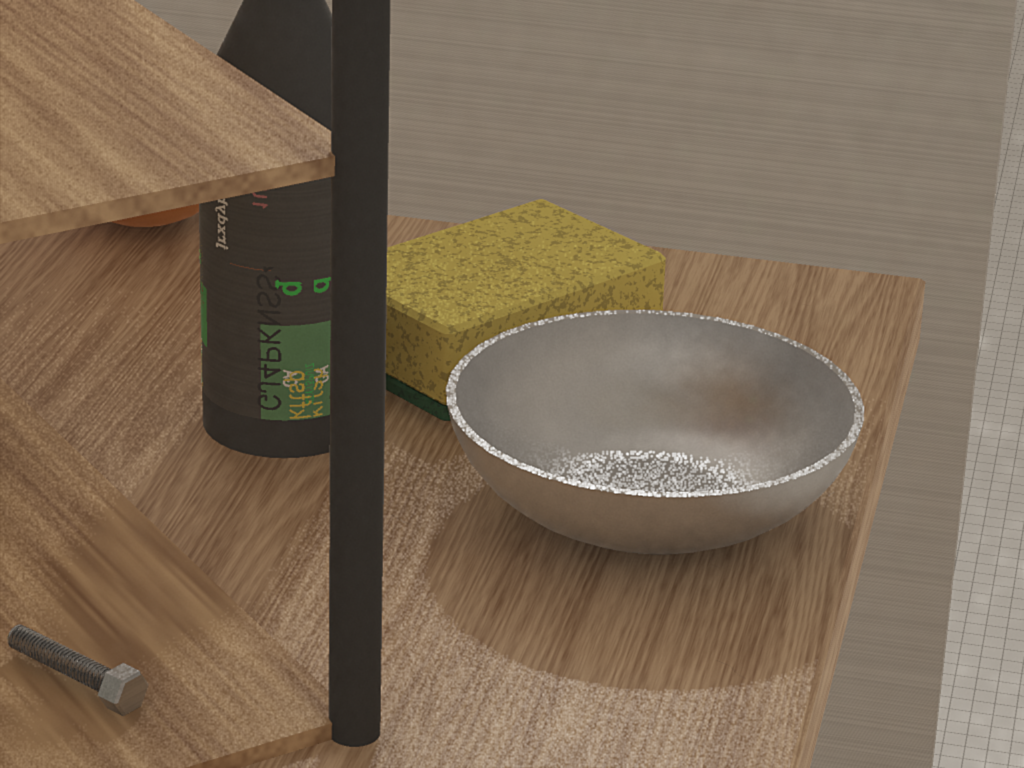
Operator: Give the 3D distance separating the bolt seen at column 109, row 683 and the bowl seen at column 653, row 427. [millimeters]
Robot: 257
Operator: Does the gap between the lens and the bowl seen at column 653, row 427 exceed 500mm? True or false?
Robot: true
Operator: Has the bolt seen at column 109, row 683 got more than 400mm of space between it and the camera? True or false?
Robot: true
